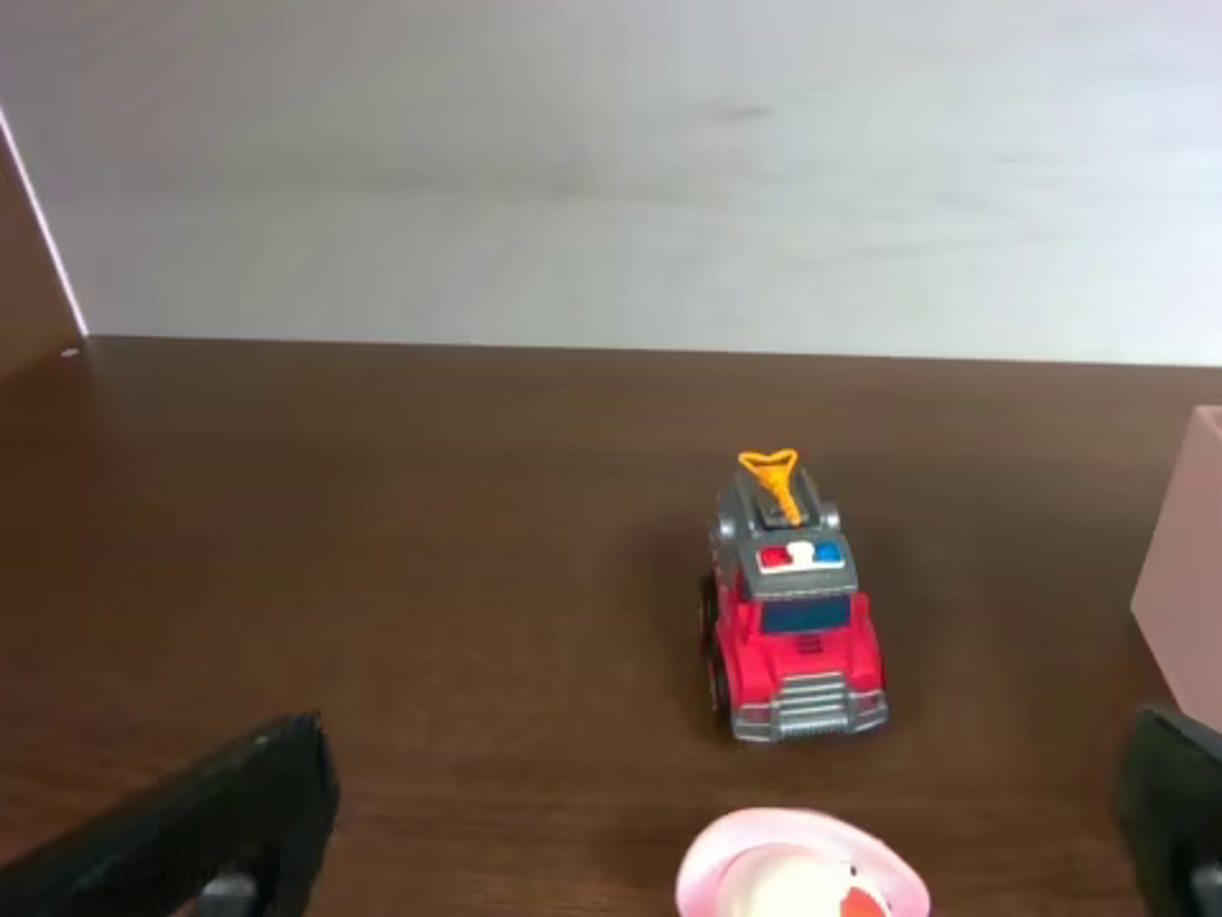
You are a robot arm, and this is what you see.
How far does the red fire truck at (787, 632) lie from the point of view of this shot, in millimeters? 297 millimeters
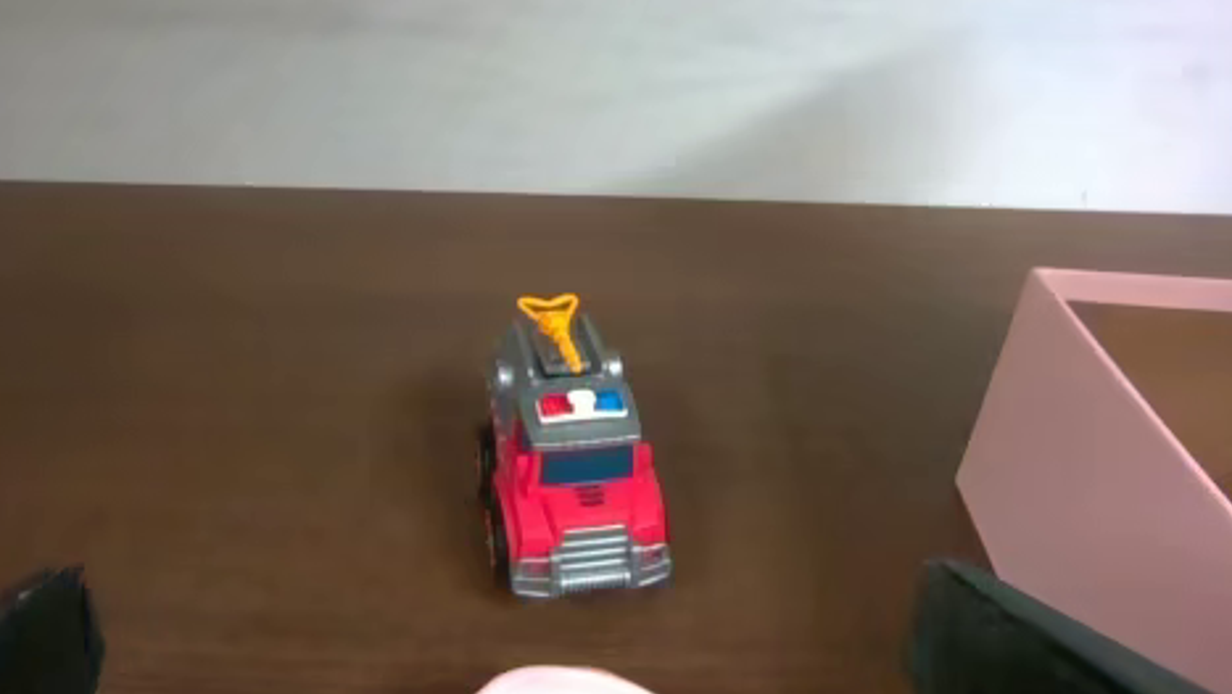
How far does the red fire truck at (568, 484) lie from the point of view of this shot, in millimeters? 298 millimeters
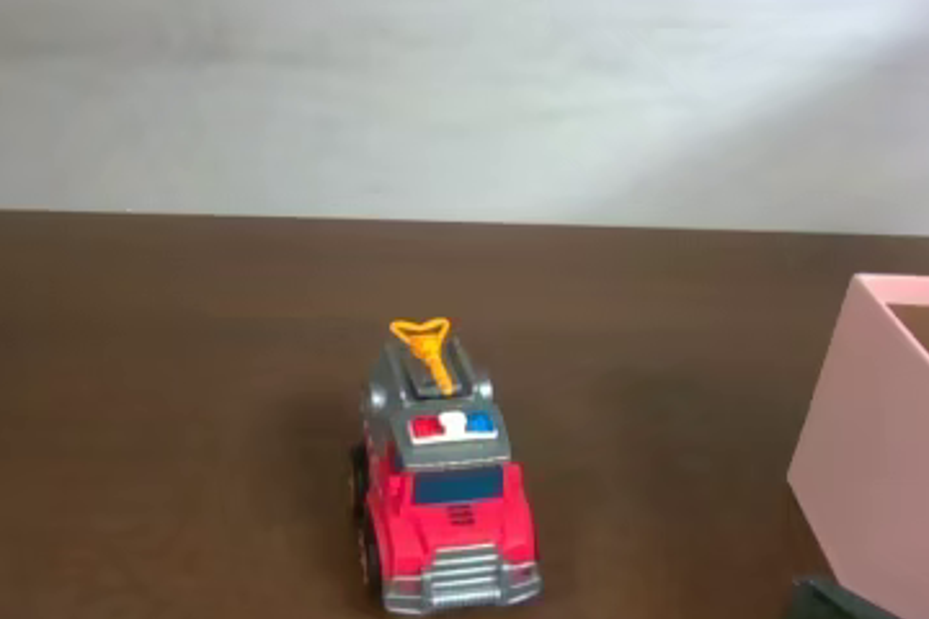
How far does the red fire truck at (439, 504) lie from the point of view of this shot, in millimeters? 298 millimeters
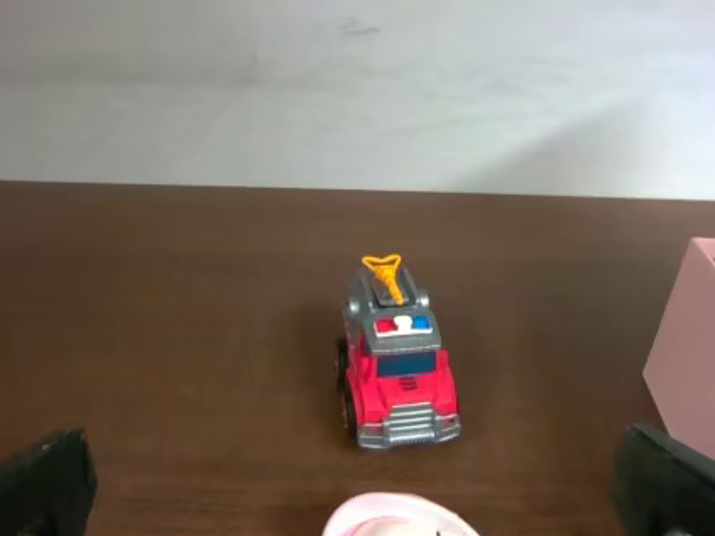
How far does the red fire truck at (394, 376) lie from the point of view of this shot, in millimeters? 297 millimeters
